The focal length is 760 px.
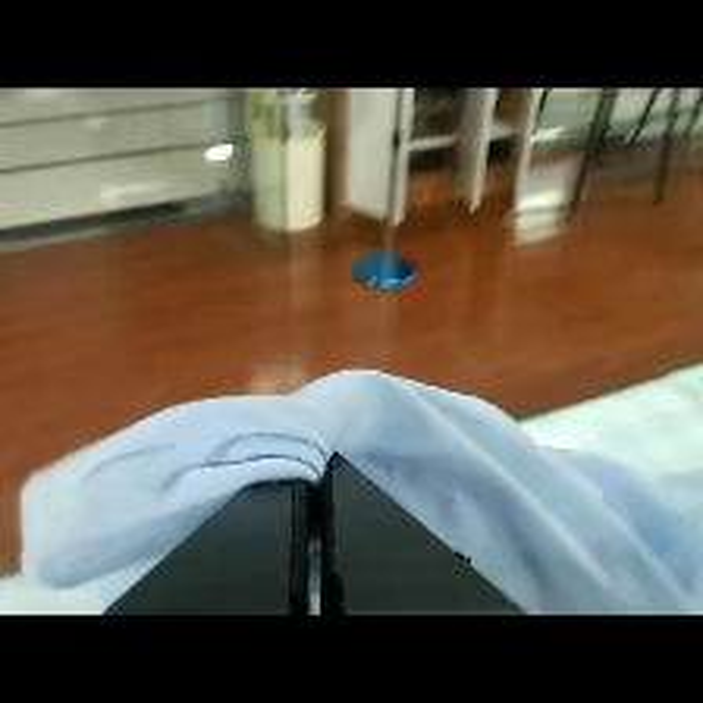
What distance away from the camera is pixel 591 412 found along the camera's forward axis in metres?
1.179
